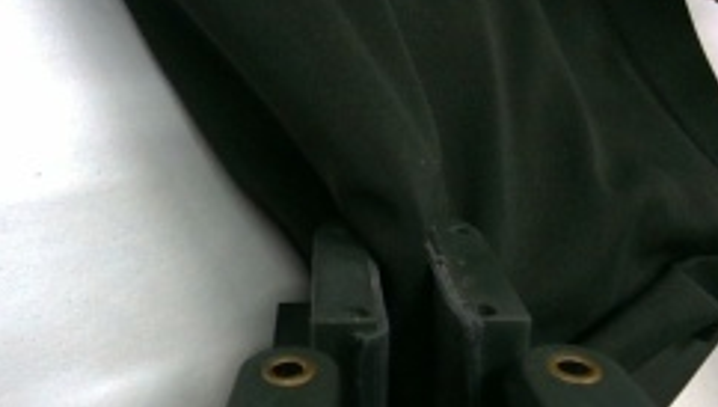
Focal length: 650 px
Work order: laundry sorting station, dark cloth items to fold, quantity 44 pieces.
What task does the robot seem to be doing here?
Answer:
Gripping or handling dark cloth
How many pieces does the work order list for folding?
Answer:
44 pieces
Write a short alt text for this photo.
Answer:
A gripper's two jaws close around a fold of dark cloth lying on a pale surface.
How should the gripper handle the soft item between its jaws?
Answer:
Pinch a fold gently and move it slowly so the material doesn't snag or slip.
Judging by depth only, is the point at <1, 337> nearer to the viewer than the point at <425, 114>?
Answer:
yes
Give me the range from the camera to the fabric @ <538, 135>.
Answer:
The fabric @ <538, 135> sits about 14.8 cm away.
